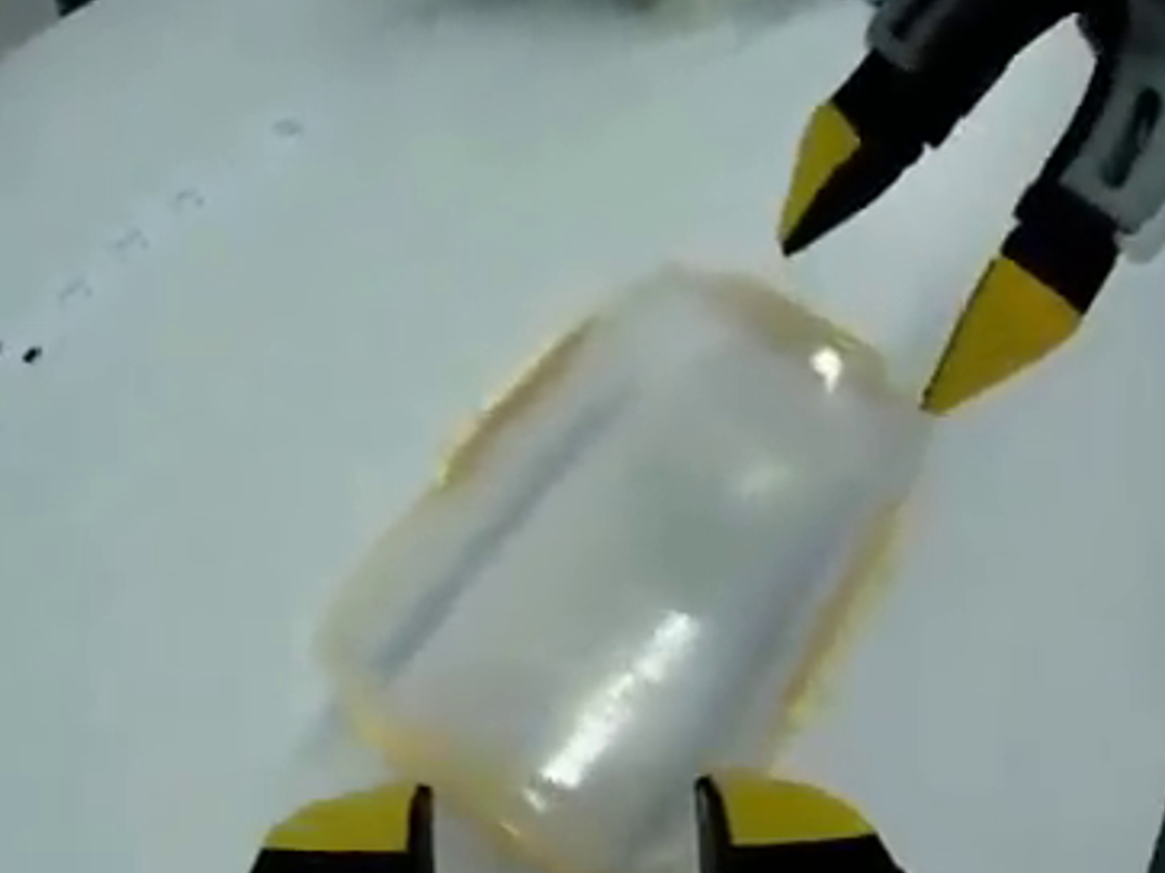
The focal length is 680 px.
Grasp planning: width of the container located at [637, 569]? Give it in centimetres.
15.8cm.
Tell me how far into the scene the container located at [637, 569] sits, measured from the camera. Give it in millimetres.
240mm.
